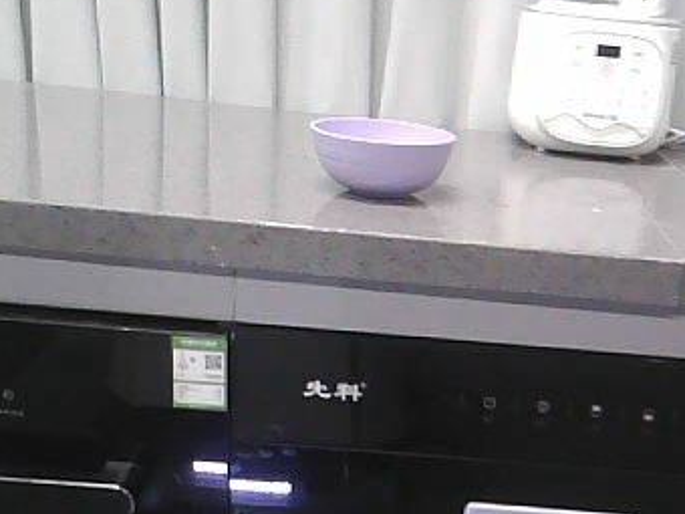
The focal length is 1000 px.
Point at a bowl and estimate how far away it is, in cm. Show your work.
Position in the image: (383, 158)
Edges: (319, 157), (448, 157)
Apparent span = 448 - 319 = 129 px
Actual span ~ 11.7 cm
Distance = focal length * actual span / apparent span = 1000 * 11.7 / 129 = 90.7 cm
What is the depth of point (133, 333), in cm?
83.7
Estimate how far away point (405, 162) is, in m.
0.893
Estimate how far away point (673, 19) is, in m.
1.259
